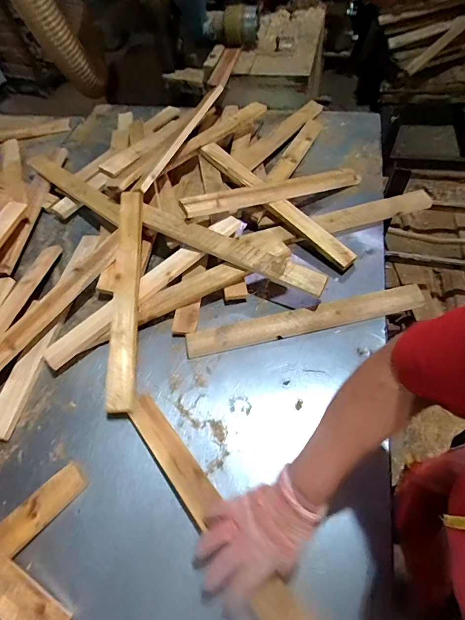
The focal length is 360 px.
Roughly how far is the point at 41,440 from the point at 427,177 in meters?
2.28

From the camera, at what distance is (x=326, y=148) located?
3.654ft

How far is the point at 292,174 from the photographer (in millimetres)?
1054

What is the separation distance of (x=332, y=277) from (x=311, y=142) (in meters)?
0.56

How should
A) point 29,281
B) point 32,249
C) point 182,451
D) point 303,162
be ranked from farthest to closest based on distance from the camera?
point 303,162, point 32,249, point 29,281, point 182,451

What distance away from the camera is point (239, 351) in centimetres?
71.6

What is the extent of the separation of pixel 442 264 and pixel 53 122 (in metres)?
1.44

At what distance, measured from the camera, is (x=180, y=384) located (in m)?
0.70

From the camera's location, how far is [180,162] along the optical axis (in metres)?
0.99

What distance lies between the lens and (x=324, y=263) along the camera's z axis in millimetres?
833

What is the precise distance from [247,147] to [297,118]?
209 millimetres

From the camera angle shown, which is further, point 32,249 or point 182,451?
point 32,249

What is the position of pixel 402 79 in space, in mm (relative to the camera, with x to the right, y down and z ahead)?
(1051, -1426, 2206)

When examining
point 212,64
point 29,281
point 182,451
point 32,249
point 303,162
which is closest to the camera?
point 182,451

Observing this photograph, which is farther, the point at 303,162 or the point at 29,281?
the point at 303,162

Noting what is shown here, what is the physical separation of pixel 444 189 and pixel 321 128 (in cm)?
132.7

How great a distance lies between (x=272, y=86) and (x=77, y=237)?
2.790ft

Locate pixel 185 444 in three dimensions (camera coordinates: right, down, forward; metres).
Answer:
(-0.081, 0.233, 0.622)

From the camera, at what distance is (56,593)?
519 mm

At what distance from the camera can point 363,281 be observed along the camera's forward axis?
0.83m

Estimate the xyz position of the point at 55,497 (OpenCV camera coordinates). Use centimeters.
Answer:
(-28.8, 30.5, 57.9)

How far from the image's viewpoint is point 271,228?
89.8cm

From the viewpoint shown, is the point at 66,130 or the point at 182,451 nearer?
the point at 182,451
